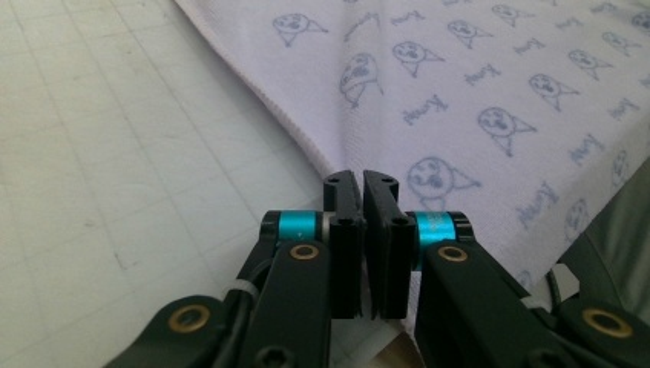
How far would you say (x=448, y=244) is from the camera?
0.234 feet

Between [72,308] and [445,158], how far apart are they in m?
0.129

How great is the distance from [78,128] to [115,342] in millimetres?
79

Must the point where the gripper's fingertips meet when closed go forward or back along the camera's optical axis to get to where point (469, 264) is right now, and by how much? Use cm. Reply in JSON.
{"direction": "back", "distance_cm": 4.8}

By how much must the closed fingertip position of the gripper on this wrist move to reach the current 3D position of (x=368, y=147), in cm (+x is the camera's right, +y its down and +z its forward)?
(0.6, -2.1, 0.8)

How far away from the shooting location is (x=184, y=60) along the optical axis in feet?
0.494

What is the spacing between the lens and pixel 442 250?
0.229 feet

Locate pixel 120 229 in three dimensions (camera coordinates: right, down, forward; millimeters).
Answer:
(-62, 14, 101)

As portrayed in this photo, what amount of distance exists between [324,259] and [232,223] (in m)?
0.051

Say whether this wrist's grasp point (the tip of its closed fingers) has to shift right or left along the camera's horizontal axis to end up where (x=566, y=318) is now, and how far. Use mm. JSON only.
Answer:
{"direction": "right", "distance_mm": 30}

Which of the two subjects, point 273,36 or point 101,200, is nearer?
point 101,200

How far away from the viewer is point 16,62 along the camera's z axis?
5.22 inches

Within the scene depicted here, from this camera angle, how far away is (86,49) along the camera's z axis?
0.472ft

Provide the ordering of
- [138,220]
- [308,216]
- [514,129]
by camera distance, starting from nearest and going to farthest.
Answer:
[308,216] < [138,220] < [514,129]

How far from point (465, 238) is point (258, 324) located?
0.168 ft

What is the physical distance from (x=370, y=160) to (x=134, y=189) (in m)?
0.080

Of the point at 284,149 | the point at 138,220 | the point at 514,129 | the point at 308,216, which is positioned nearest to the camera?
the point at 308,216

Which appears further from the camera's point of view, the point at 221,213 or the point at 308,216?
the point at 221,213

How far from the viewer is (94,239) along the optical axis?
0.098m

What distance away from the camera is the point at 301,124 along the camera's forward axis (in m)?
0.123

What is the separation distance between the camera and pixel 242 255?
0.337ft

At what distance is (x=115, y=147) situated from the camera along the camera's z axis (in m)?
0.117

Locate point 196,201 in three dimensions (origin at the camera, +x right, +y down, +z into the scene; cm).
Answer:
(-4.3, 0.6, 11.1)

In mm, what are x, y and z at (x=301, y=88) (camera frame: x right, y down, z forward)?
(-10, -41, 142)

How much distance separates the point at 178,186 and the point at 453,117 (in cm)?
12.0

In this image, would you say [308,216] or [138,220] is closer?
[308,216]

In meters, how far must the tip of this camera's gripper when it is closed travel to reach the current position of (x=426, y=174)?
0.031
